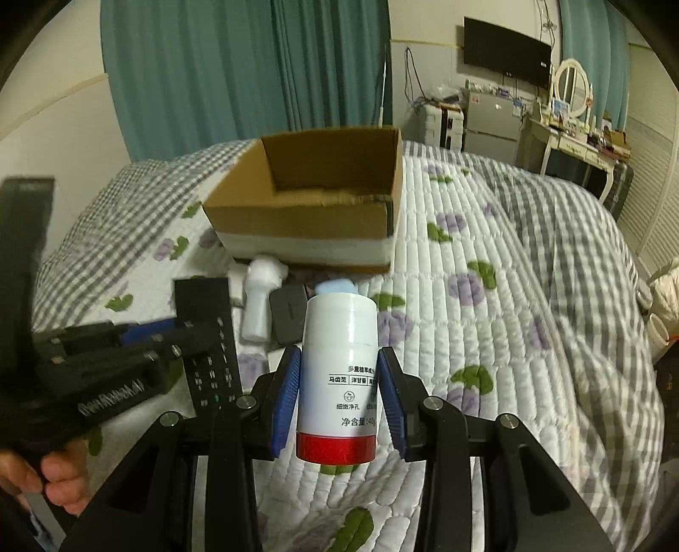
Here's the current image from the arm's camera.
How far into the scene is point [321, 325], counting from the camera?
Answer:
4 inches.
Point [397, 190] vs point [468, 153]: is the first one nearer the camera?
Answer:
Yes.
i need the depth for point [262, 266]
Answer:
12 inches.
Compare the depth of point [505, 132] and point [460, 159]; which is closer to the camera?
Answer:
Point [460, 159].
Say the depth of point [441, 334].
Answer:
9 inches.
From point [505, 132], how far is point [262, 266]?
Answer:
73 inches.
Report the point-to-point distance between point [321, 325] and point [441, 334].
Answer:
7 inches.
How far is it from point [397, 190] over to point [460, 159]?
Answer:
14 inches.
